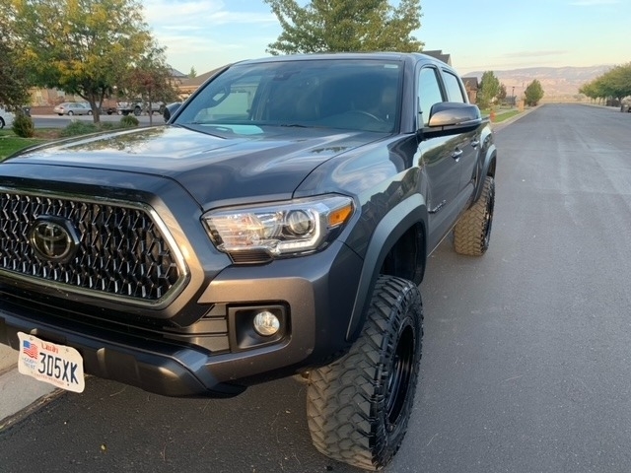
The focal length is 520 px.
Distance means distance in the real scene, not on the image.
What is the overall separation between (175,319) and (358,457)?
1.01 metres

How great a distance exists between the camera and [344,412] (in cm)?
210

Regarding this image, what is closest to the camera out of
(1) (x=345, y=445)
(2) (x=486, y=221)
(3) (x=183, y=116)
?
(1) (x=345, y=445)

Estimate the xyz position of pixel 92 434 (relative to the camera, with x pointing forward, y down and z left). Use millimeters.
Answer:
(2498, 953, 1076)

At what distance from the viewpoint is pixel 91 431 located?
2.52 metres

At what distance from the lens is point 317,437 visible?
2.18m

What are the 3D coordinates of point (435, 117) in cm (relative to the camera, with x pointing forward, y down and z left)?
(289, -66, -67)

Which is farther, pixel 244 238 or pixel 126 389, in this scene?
pixel 126 389

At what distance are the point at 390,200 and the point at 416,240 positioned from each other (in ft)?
2.06

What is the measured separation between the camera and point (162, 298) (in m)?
1.74

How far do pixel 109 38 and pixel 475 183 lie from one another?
21662 mm

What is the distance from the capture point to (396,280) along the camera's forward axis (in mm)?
2336

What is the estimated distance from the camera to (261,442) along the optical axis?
8.05 ft

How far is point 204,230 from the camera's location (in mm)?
1733

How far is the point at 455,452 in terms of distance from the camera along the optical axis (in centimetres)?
240

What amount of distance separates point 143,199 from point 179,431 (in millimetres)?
1355

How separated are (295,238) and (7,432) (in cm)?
184

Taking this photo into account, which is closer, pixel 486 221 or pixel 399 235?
pixel 399 235

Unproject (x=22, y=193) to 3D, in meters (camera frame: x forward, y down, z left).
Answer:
(1.97, -0.16, 1.11)

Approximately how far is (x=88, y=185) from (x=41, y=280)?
444 millimetres

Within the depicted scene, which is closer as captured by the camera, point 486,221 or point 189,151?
point 189,151

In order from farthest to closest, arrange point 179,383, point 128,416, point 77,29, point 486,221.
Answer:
point 77,29 > point 486,221 > point 128,416 > point 179,383

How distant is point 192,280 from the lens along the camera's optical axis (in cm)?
170
